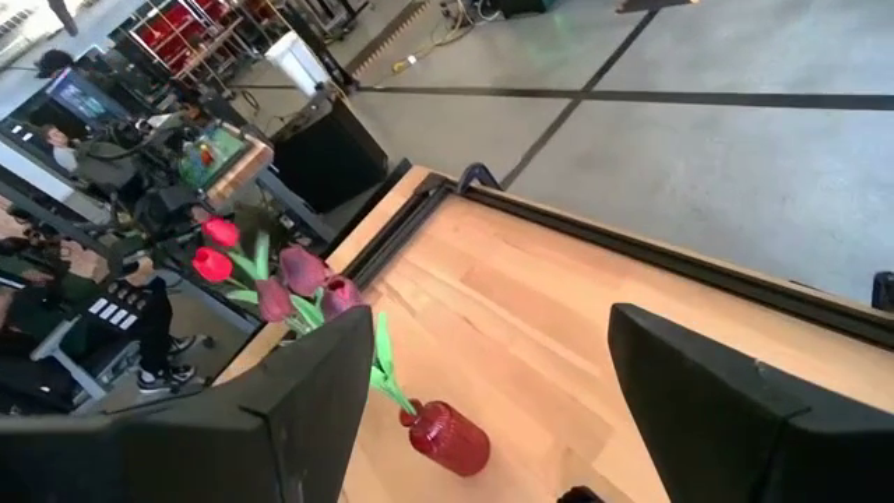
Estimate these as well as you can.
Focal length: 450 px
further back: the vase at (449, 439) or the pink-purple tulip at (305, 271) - The vase.
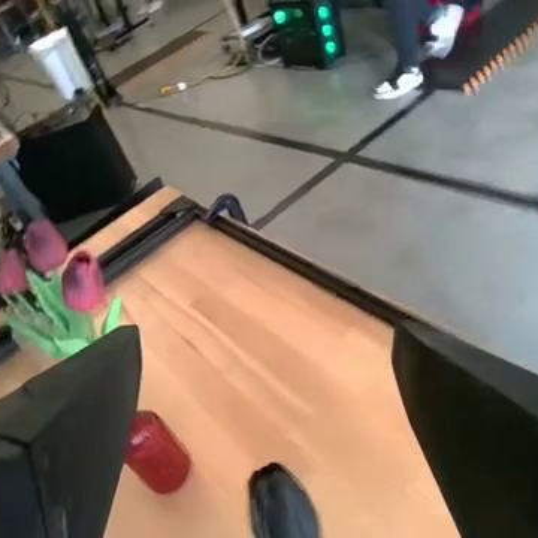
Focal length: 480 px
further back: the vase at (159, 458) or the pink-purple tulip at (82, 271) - The vase.
